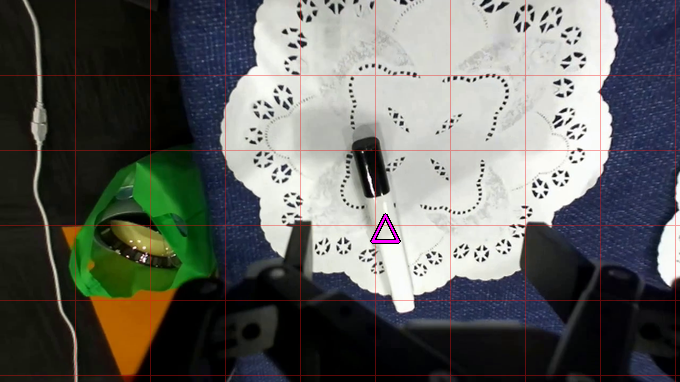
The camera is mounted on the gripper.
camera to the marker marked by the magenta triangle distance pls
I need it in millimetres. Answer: 264 millimeters
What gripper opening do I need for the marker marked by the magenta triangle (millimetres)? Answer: 17 millimeters
